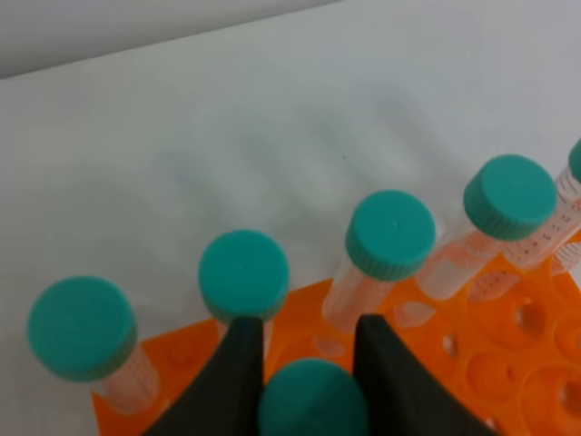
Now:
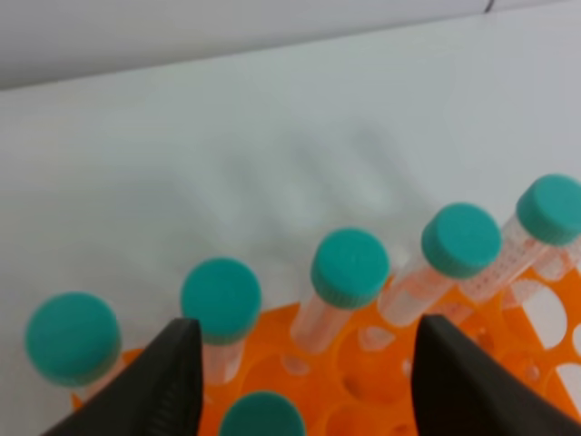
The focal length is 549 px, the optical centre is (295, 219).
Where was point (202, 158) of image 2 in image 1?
[216, 137]
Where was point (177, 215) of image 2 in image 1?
[194, 198]
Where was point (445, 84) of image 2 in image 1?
[467, 41]
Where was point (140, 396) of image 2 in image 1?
on the gripper
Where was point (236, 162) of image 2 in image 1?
[251, 138]
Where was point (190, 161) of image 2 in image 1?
[203, 141]
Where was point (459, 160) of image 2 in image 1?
[488, 119]
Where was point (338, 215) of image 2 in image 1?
[362, 186]
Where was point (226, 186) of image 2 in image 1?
[243, 164]
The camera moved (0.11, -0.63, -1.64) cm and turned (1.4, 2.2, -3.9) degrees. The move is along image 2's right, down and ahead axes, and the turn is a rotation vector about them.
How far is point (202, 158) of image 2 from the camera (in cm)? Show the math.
In image 1: (216, 137)
Lens distortion: small
Without the rotation = (216, 137) rotated by (-1.4, -2.2, 3.9) degrees = (200, 144)
Parallax in y = 144 - 158 = -14 px
Pixels from centre = 144 - 219 = -75 px
Depth = (focal length * move down - pixels from centre * move ahead) / parallax = (549 * (-0.63) - (-75) * (-1.64)) / (-14) = (-345.87 - 123) / (-14) = -468.87 / (-14) = 33.5 cm
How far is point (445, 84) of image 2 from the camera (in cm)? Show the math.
In image 1: (467, 41)
Lens distortion: small
Without the rotation = (467, 41) rotated by (-1.4, -2.2, 3.9) degrees = (454, 69)
Parallax in y = 69 - 84 = -15 px
Pixels from centre = 69 - 219 = -150 px
Depth = (focal length * move down - pixels from centre * move ahead) / parallax = (549 * (-0.63) - (-150) * (-1.64)) / (-15) = (-345.87 - 246) / (-15) = -591.87 / (-15) = 39.5 cm
